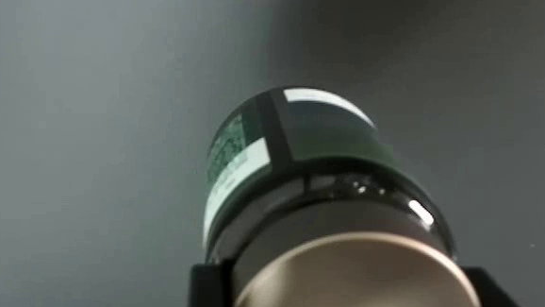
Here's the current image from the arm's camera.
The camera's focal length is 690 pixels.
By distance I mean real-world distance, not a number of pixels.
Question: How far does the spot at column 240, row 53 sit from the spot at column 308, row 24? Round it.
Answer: 4 centimeters

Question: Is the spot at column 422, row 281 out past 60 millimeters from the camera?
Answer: yes

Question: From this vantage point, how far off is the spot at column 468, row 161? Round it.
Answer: 40 centimeters

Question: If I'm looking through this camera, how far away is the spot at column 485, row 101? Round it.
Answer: 39 centimeters

